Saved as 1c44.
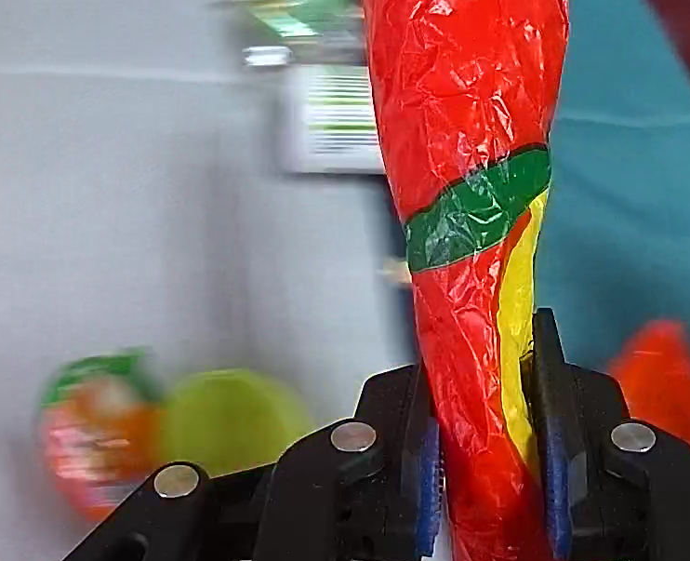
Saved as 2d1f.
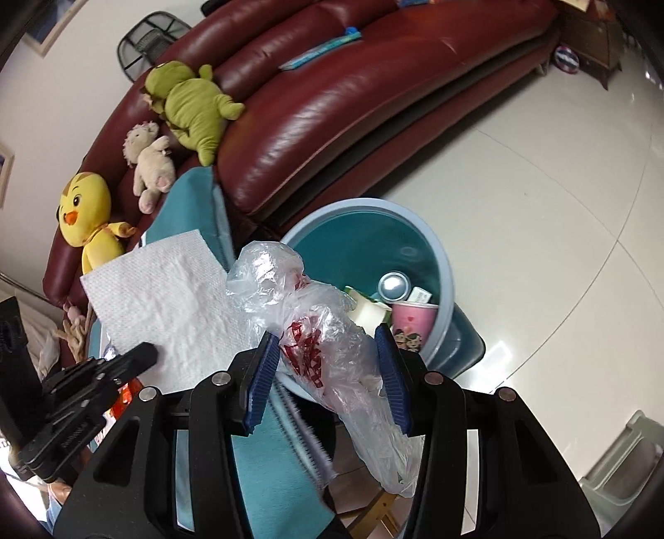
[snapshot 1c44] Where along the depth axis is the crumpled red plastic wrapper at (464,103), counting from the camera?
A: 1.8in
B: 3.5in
B
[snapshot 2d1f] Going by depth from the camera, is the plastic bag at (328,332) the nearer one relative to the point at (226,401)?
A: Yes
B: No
B
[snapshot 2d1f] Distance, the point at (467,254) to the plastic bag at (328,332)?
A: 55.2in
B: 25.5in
B
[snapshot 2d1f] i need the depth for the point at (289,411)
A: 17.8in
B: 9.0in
B
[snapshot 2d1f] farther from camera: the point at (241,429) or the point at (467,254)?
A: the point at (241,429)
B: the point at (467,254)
B
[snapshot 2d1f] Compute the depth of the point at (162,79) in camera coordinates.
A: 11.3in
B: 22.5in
B
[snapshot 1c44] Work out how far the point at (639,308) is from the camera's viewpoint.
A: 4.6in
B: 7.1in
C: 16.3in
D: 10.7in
D
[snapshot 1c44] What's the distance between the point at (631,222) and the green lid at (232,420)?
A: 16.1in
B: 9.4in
B
